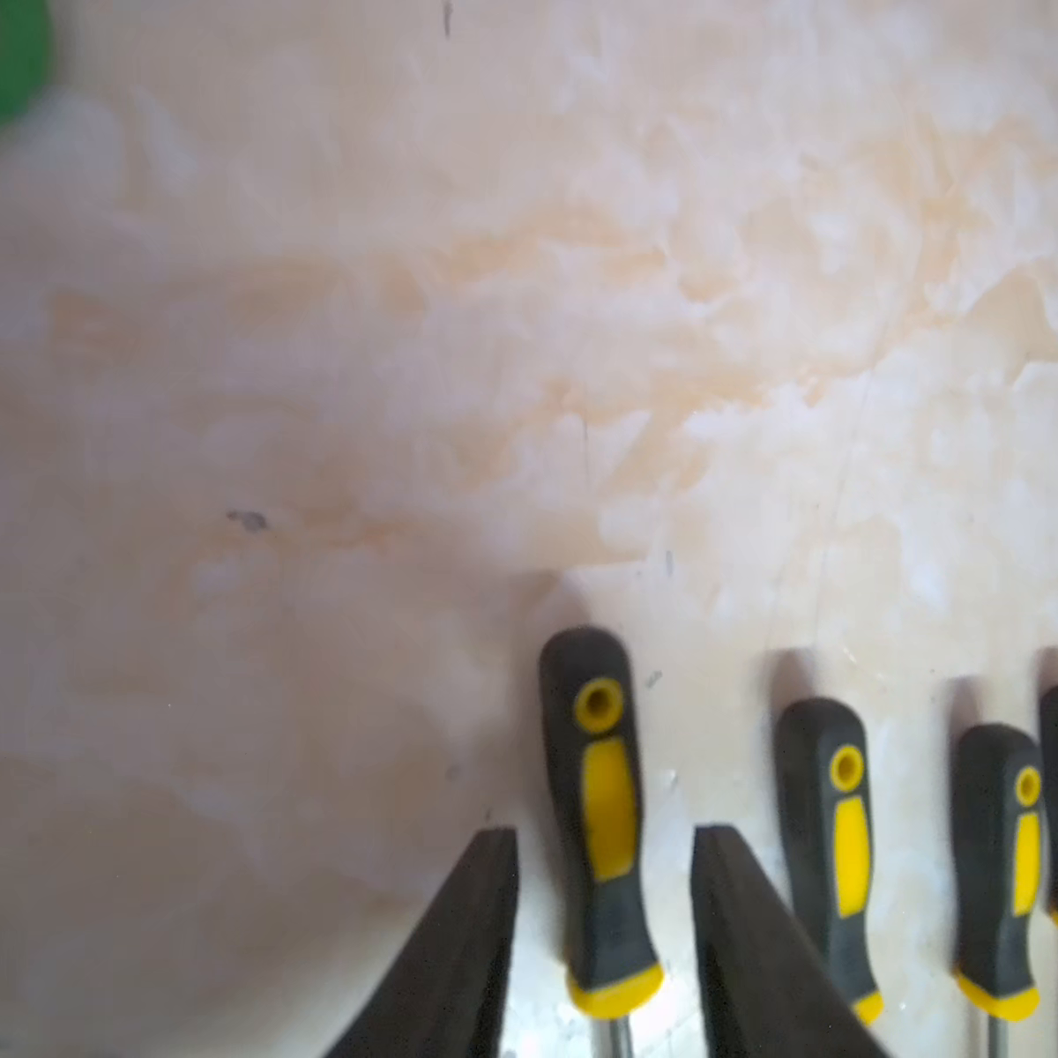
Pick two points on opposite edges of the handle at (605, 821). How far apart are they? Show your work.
Physical span ≈ 1.4 cm
Edges: (559, 826), (642, 818)
Apparent span = √((642 − 559)² + (826 − 818)²) = 83 px
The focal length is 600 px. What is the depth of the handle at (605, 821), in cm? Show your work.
Distance = focal length × physical span / apparent span = 600 × 1.4 / 83 = 10.1 cm
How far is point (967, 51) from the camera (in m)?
0.172
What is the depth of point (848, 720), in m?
0.122
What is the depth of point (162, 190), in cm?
9.4
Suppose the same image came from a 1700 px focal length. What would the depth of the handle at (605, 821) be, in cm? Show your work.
Distance = focal length × physical span / apparent span = 1700 × 1.4 / 83 = 28.7 cm
